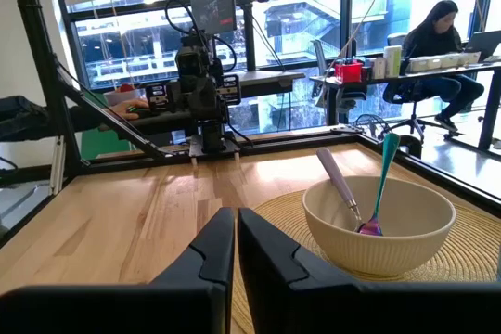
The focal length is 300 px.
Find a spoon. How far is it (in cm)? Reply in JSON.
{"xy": [325, 156], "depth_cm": 40.1}
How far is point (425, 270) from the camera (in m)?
0.325
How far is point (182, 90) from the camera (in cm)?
57.6
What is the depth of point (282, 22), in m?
3.303
